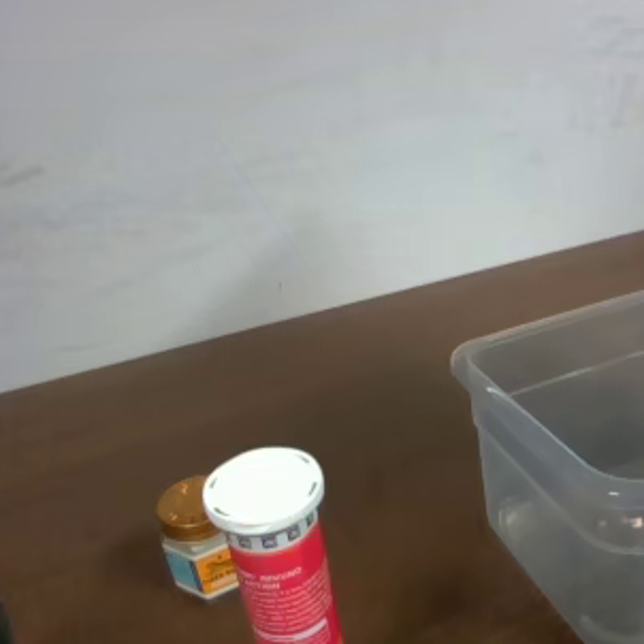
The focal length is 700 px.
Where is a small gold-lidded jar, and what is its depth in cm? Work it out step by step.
Location: (190, 536)
Opposite edges: (175, 485), (212, 598)
Span in pixels = sqrt((212 - 175)^2 + (598 - 485)^2) = 119 px
Actual span: about 6.0 cm
Distance = focal length * actual span / span in pixels = 700 * 6.0 / 119 = 35.3 cm
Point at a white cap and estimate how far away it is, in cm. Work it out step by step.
Location: (261, 491)
Opposite edges: (206, 502), (323, 478)
Span in pixels = sqrt((323 - 206)^2 + (502 - 478)^2) = 119 px
Actual span: about 3.1 cm
Distance = focal length * actual span / span in pixels = 700 * 3.1 / 119 = 18.2 cm
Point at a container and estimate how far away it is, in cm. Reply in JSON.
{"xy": [632, 521], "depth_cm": 24.3}
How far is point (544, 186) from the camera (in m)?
0.67
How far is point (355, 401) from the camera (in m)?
0.50
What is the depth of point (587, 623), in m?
0.29
